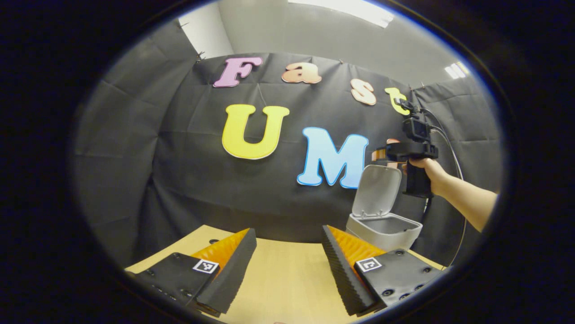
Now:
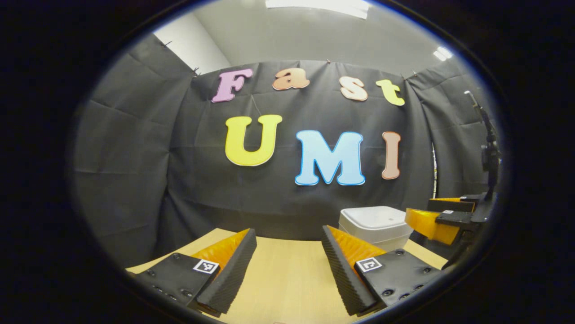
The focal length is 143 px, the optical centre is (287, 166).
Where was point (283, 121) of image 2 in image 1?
[290, 115]
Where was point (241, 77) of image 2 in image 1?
[248, 65]
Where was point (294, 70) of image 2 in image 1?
[306, 65]
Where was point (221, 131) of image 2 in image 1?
[219, 118]
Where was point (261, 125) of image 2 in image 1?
[266, 116]
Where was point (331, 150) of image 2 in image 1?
[337, 151]
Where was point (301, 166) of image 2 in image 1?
[305, 164]
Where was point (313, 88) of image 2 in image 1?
[323, 86]
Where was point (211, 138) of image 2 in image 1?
[207, 125]
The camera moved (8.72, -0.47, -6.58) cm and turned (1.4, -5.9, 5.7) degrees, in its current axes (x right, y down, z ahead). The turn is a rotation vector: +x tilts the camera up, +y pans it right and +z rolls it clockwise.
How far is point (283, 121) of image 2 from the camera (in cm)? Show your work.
Match in image 1: (290, 115)
Lens distortion: too large to triangulate
Depth ≈ 82.8 cm
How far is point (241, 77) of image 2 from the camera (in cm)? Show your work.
Match in image 1: (248, 65)
Lens distortion: too large to triangulate
Depth ≈ 90.1 cm
